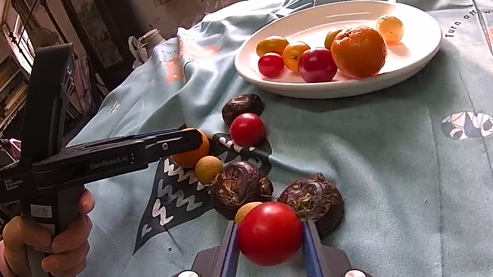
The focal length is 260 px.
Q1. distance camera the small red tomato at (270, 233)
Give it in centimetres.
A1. In this image, the depth of the small red tomato at (270, 233) is roughly 10.9 centimetres.

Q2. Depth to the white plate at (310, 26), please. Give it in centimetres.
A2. The camera sees the white plate at (310, 26) at a depth of 36.2 centimetres.

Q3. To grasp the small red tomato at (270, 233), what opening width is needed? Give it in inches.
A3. The small red tomato at (270, 233) measures 1.2 inches across.

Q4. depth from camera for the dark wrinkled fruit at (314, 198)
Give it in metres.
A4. The estimated depth of the dark wrinkled fruit at (314, 198) from the camera is 0.153 metres.

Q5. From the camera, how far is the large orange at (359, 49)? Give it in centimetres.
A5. In camera coordinates, the large orange at (359, 49) has a depth of 17.7 centimetres.

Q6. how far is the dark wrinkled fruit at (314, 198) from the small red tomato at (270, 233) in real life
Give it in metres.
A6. Between the small red tomato at (270, 233) and the dark wrinkled fruit at (314, 198), the distance is 0.052 metres.

